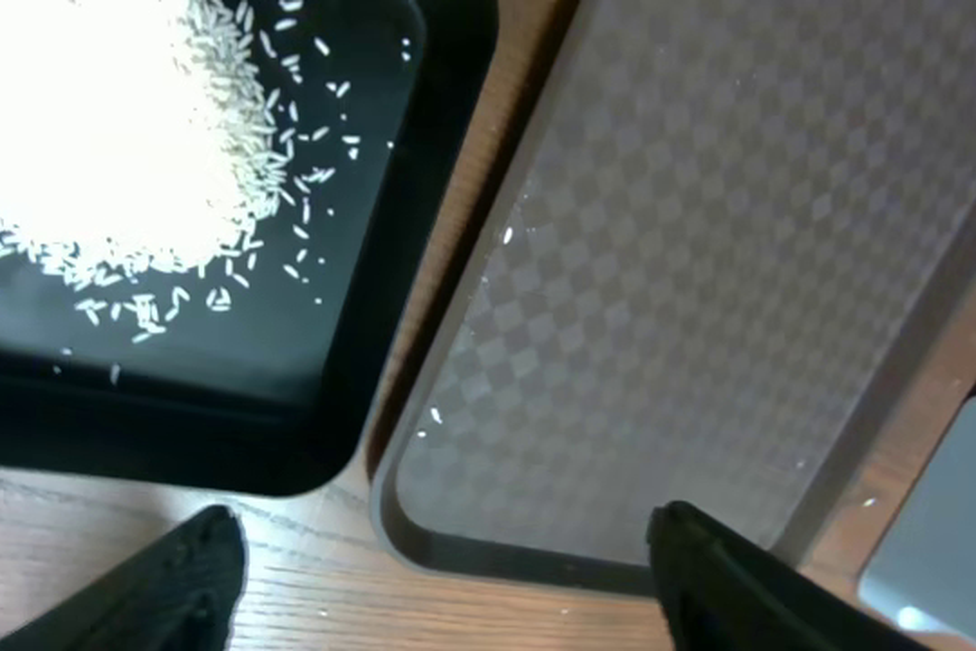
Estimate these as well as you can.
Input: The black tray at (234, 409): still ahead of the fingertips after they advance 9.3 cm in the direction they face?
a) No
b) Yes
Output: b) Yes
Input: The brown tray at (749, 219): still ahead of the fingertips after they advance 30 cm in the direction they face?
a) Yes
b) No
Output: b) No
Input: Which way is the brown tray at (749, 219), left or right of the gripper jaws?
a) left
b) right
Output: b) right
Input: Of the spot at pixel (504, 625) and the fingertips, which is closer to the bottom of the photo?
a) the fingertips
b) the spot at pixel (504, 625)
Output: b) the spot at pixel (504, 625)
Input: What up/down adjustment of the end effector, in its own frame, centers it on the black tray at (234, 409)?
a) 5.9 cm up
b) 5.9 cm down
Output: b) 5.9 cm down
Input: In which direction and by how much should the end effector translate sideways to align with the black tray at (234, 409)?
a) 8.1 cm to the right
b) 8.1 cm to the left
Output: b) 8.1 cm to the left
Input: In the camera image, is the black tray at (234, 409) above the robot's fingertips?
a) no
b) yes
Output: b) yes
